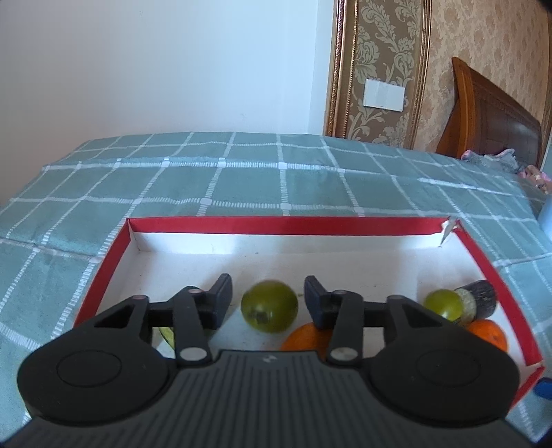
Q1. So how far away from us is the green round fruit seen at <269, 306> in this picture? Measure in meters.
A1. approximately 0.142 meters

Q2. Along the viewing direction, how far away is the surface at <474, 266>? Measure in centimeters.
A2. approximately 18.3 centimeters

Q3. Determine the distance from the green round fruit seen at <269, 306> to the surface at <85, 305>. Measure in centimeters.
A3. approximately 11.4 centimeters

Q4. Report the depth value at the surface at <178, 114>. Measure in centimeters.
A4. approximately 65.6 centimeters

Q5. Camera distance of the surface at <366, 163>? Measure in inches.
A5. approximately 16.1 inches

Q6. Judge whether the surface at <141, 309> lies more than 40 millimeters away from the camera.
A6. yes

